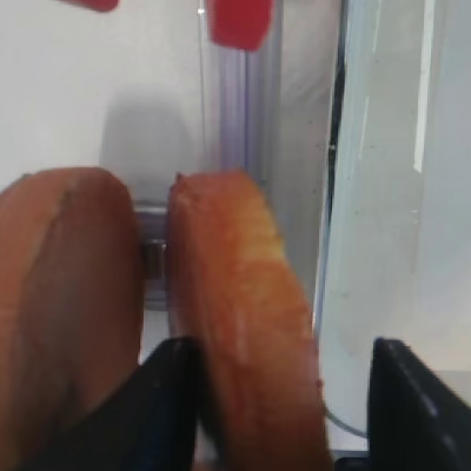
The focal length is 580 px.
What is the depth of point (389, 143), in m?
0.168
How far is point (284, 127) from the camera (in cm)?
16.6
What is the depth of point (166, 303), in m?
0.187
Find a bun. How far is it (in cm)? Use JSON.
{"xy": [247, 338], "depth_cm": 9.2}
